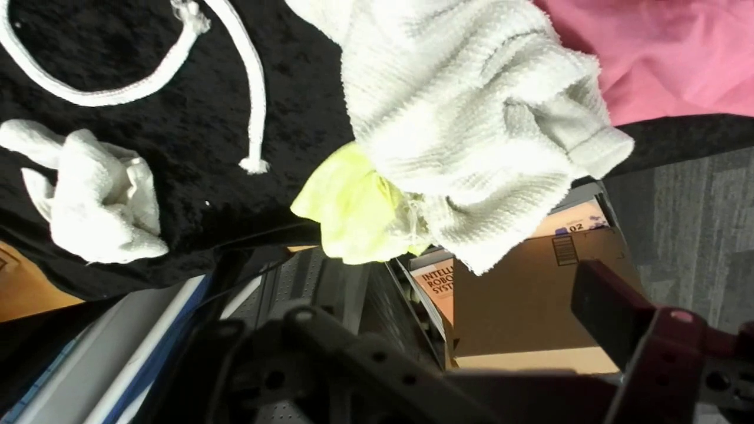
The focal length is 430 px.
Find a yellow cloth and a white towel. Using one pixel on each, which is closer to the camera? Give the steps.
Yellow cloth: at (349, 199), depth: about 42.7 cm
White towel: at (478, 111), depth: about 26.2 cm
Comparison: 26.2 < 42.7
Closer: white towel
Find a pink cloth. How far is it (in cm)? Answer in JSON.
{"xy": [671, 46], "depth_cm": 27.3}
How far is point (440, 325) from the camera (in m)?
1.694
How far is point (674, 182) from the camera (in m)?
1.492
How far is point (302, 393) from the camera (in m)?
0.114
